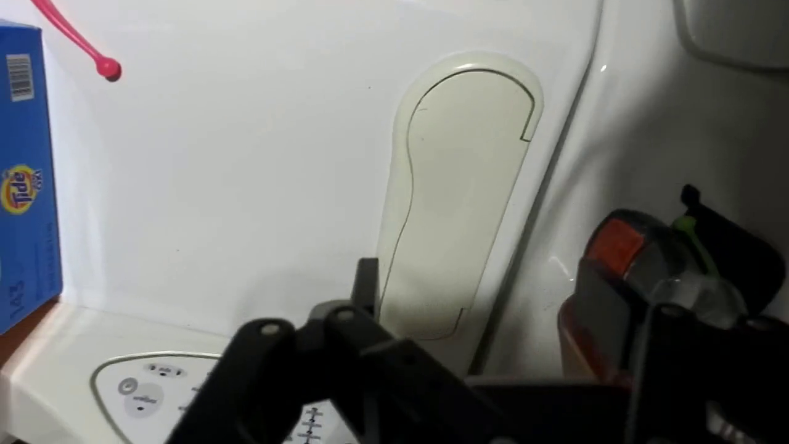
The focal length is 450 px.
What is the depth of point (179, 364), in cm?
51.2
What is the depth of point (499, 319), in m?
0.54
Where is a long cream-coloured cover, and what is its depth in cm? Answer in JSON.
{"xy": [458, 190], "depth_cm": 46.6}
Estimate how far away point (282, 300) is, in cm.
53.0
